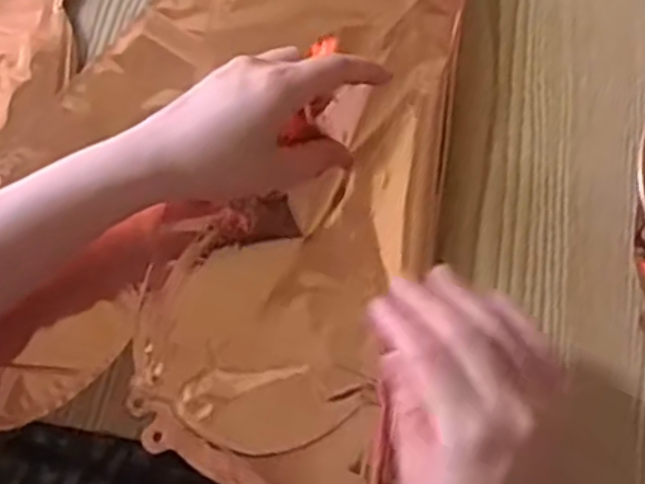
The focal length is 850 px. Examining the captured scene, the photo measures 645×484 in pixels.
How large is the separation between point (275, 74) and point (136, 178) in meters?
0.081

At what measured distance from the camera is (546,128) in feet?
1.549

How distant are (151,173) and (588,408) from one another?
24.1 cm

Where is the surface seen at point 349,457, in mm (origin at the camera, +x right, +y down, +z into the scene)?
(12, 104, 422)

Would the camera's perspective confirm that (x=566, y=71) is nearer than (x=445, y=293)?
No

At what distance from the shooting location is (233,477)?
16.44 inches

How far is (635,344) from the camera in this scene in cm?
44.0

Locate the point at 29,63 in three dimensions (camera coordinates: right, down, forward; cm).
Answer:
(-16.7, -10.1, 46.8)

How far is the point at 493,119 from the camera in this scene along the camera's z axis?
471 millimetres

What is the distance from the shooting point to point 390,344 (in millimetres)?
377

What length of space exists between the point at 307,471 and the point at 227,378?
59 millimetres

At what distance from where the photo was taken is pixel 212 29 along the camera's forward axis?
0.484 metres

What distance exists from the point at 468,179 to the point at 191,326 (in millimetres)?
167

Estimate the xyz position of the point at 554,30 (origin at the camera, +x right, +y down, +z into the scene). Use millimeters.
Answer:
(134, -123, 490)

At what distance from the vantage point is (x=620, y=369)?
0.436 meters

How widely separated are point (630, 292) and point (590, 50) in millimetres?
140

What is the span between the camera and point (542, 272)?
450 millimetres

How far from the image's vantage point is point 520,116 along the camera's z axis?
1.552ft

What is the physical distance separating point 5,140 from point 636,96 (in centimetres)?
35.2
